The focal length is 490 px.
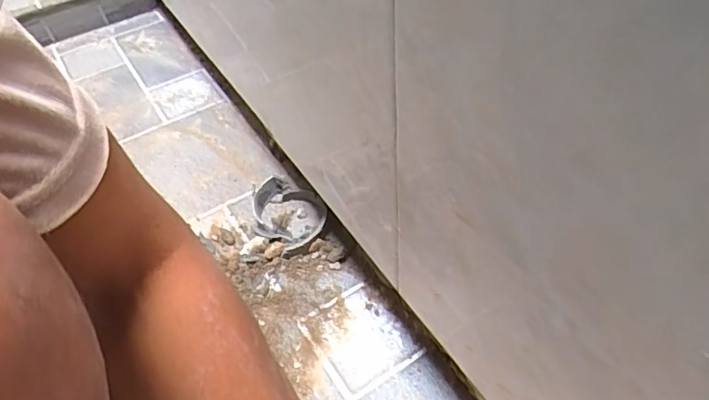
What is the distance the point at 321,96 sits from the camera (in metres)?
0.831

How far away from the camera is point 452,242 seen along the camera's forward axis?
29.7cm

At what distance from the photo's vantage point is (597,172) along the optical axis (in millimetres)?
169

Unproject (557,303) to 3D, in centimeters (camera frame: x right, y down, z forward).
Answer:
(9.4, 4.8, 22.8)

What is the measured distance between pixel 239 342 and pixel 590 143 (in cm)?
19.6

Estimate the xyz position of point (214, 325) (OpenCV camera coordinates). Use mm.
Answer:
(-72, 65, 255)

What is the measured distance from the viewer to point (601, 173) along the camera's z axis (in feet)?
0.551

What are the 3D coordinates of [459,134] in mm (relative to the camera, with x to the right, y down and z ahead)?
(49, -31, 232)

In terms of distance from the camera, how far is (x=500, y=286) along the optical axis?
27.2cm

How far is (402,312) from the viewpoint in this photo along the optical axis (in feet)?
1.678

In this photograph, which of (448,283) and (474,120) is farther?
(448,283)

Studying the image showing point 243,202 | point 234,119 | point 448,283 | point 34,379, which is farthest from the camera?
point 234,119

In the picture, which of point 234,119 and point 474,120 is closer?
point 474,120

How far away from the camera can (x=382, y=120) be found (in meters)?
0.814

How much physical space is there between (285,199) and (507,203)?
0.428 meters

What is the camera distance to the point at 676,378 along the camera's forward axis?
0.184 m

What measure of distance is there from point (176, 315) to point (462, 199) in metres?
0.157

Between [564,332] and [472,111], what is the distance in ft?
0.365

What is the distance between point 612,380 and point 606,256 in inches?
2.88

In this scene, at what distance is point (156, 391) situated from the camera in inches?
10.11

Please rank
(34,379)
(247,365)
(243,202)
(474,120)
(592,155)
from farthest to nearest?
(243,202), (247,365), (474,120), (592,155), (34,379)
